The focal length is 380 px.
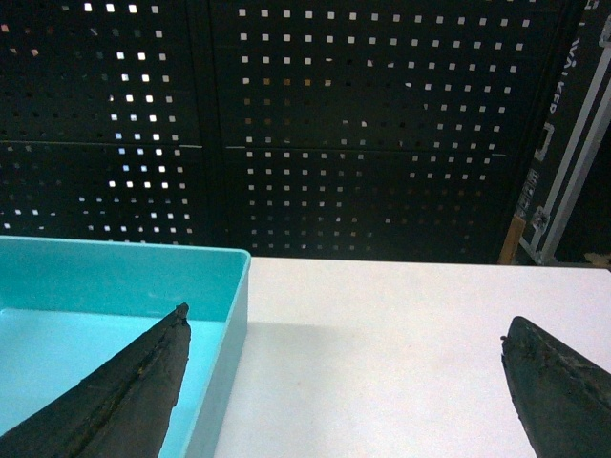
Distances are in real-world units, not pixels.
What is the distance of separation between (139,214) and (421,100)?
2.059ft

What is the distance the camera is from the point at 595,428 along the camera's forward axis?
0.07 meters

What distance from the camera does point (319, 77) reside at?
0.69 meters

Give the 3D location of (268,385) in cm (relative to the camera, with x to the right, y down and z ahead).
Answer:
(-4.4, 14.9, 38.0)

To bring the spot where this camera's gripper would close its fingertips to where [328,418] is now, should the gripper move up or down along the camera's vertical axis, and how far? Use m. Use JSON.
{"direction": "down", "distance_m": 0.146}

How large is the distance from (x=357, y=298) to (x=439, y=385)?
0.490 feet

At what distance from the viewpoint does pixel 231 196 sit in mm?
809

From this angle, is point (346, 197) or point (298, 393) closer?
point (298, 393)

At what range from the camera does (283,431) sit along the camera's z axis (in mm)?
341

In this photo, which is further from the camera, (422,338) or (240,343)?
(422,338)

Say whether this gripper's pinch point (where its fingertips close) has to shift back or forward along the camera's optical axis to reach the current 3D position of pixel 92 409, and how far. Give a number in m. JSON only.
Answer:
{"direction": "back", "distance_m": 0.035}

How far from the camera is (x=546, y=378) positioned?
8.3cm

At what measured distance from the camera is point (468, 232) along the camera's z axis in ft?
2.83

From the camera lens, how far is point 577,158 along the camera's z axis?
1.30 meters

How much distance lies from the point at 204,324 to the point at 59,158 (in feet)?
1.86

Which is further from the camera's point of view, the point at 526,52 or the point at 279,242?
the point at 279,242

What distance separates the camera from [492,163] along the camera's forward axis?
2.565 feet

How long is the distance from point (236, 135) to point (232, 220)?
19.0 centimetres

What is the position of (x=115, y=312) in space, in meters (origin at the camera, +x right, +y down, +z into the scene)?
(-0.232, 0.089, 0.449)

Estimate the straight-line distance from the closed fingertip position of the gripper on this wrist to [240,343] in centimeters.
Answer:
31.8

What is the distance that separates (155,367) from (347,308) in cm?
41.3

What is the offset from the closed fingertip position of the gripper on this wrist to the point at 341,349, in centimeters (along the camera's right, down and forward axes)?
(2.3, 10.2, 32.4)

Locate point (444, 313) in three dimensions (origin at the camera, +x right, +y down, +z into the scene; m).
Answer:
(0.166, 0.096, 0.480)

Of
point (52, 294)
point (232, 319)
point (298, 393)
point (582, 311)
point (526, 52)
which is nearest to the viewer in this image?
point (232, 319)

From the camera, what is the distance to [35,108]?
2.348 feet

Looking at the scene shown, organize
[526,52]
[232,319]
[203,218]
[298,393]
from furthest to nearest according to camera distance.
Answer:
1. [203,218]
2. [526,52]
3. [298,393]
4. [232,319]

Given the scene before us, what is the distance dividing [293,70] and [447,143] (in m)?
0.33
